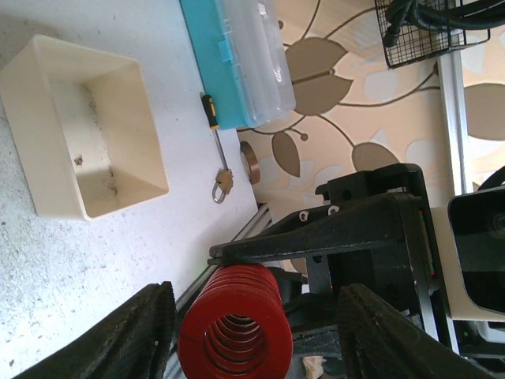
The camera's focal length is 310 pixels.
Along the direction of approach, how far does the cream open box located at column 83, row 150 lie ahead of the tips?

23.6 cm.

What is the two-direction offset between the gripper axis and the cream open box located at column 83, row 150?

Left 18.7 cm, down 2.7 cm.

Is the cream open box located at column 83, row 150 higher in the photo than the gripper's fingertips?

Yes.

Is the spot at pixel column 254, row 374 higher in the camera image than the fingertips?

No.

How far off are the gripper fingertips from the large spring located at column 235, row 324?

1.2 cm.

